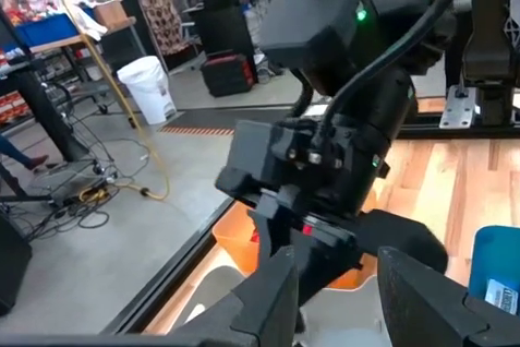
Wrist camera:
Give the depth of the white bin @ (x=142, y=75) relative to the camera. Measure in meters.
Depth: 3.612 m.
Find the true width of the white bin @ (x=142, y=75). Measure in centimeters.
Maybe 40.4 cm.
